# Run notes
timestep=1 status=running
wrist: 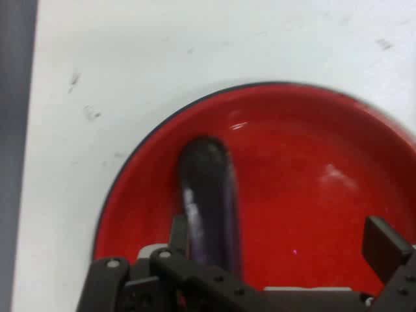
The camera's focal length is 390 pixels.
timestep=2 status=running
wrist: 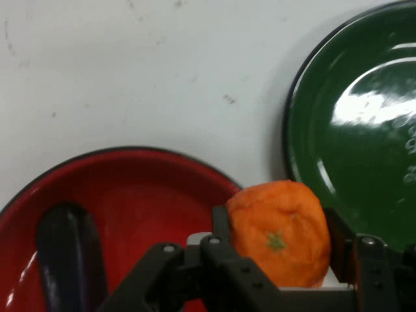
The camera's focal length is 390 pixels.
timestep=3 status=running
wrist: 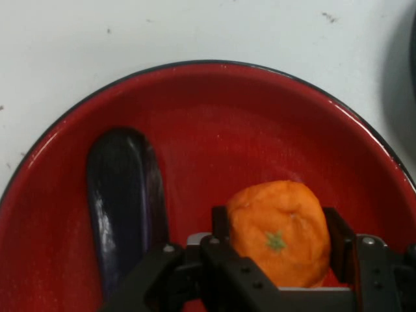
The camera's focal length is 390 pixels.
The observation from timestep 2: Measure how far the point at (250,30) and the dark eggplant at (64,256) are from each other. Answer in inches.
9.2
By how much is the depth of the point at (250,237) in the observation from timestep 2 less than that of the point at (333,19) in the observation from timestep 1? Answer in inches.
6.3
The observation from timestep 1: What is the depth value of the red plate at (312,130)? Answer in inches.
11.5
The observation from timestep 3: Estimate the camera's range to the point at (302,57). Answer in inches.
10.3
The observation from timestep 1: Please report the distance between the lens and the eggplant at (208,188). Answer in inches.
10.4
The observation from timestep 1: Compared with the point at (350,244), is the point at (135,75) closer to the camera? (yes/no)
no
